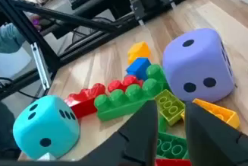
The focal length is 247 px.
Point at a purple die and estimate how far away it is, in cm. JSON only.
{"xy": [199, 73], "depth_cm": 31.1}
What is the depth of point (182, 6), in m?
0.701
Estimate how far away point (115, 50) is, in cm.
67.4
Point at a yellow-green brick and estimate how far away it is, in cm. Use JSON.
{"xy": [170, 107], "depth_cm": 34.2}
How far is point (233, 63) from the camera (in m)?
0.389
